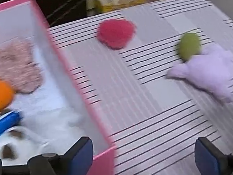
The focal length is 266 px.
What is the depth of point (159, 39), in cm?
49.5
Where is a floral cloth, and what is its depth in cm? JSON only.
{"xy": [12, 65], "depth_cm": 36.3}
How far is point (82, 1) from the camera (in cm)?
104.3
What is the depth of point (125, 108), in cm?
38.8
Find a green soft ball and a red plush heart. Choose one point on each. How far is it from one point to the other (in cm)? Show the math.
Green soft ball: pixel (189, 46), depth ≈ 44.9 cm
Red plush heart: pixel (116, 33), depth ≈ 44.9 cm
Difference across the image ≈ 12.7 cm
Depth difference = 44.9 - 44.9 = 0.0 cm
Distance = √(difference across the image² + depth difference²) = √(12.7² + 0.0²) = 12.7 cm
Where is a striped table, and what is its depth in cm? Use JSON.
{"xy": [173, 131], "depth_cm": 36.9}
